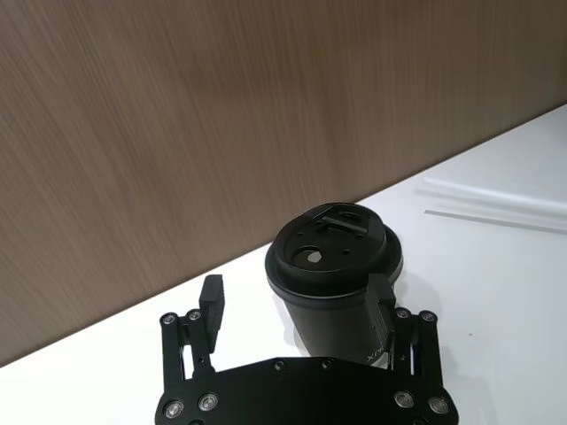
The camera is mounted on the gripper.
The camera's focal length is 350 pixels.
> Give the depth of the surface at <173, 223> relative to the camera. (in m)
Roughly 0.364 m.
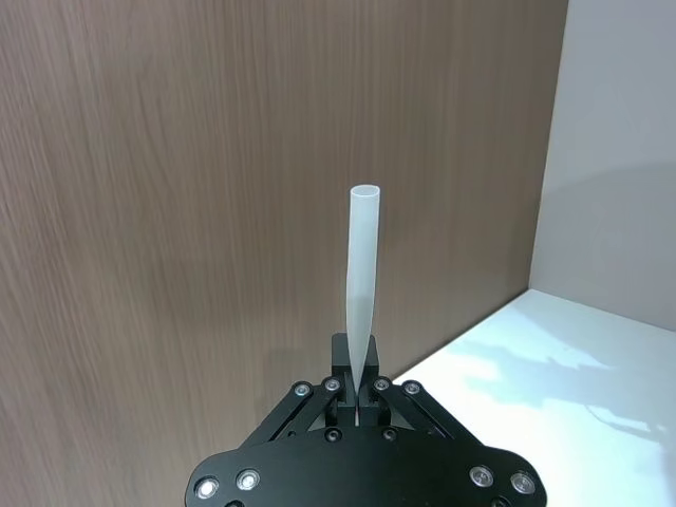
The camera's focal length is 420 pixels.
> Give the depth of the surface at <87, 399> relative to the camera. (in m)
Roughly 0.295 m.
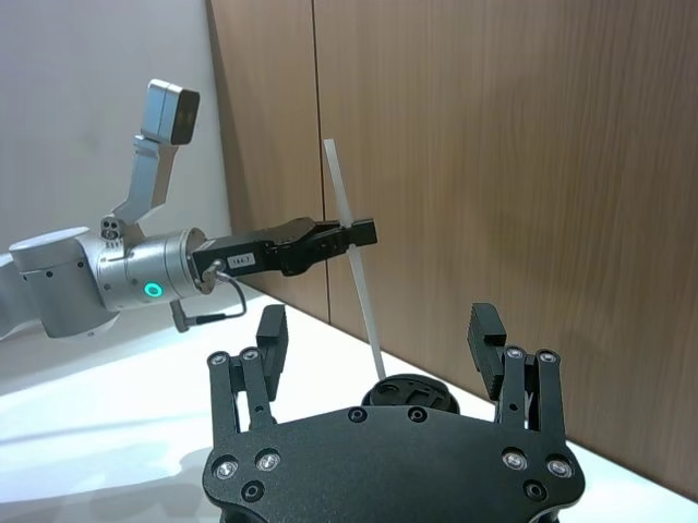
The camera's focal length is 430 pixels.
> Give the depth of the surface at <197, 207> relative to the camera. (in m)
Roughly 0.929 m.
